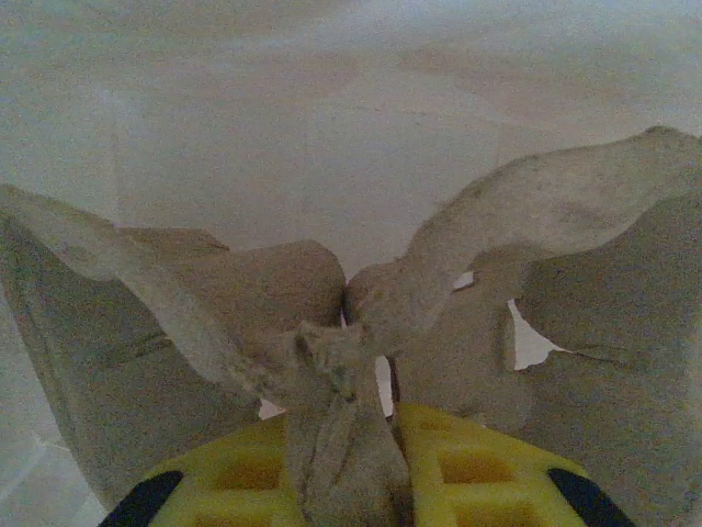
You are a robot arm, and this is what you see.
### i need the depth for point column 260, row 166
16.6 centimetres.

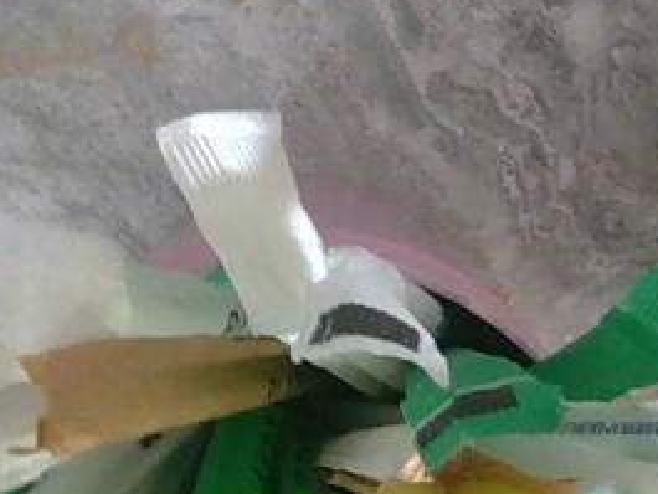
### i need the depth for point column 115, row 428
11.8 centimetres.

